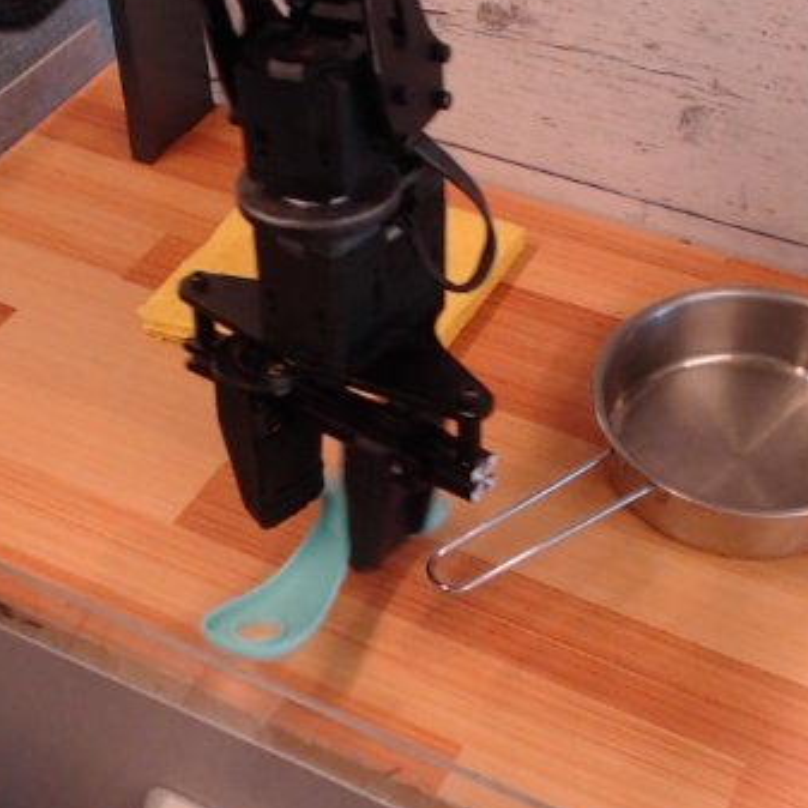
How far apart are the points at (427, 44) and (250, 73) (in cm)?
4.4
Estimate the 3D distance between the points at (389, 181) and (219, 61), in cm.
4.9
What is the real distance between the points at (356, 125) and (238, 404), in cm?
9.4
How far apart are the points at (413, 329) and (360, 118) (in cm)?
6.6
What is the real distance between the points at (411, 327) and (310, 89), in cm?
7.7
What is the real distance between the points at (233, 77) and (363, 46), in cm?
3.4
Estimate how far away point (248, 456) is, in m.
0.41
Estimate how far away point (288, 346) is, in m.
0.38
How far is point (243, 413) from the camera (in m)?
0.40
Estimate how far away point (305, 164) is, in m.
0.34
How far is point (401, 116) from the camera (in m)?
0.34
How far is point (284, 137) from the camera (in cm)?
33.8
